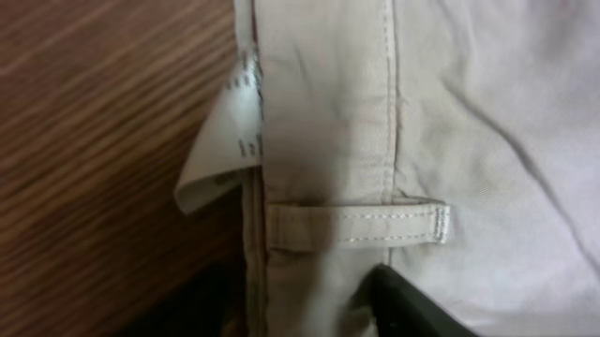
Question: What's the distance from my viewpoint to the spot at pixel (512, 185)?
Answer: 10.9 centimeters.

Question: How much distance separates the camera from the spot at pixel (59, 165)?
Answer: 9.7 centimeters.

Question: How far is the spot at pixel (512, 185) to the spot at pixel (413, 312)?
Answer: 7.3 centimeters.

